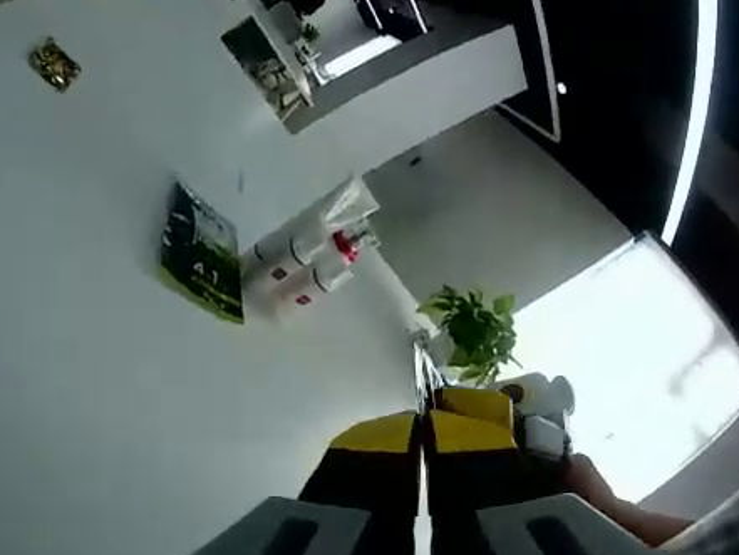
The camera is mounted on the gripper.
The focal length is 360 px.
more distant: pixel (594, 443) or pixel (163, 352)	pixel (594, 443)
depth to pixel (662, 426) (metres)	1.64
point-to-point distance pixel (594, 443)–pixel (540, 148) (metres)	2.78
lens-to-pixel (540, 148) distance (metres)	3.11
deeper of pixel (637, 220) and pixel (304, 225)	pixel (637, 220)
